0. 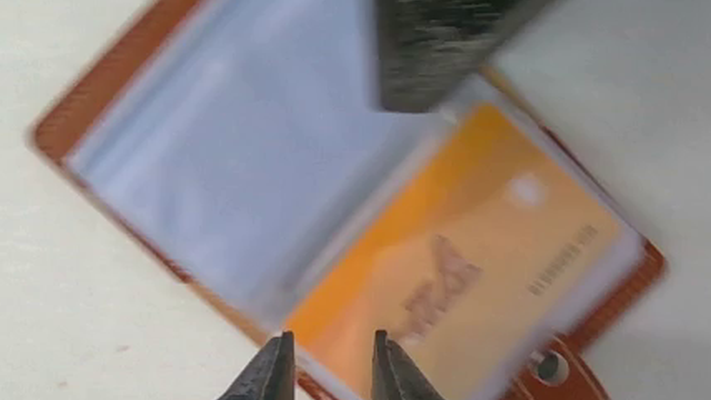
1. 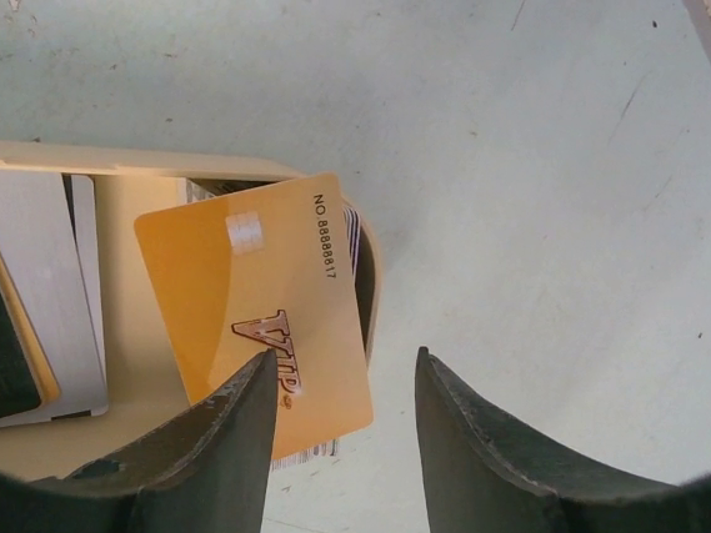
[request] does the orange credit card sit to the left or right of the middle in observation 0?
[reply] right
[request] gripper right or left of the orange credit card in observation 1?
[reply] right
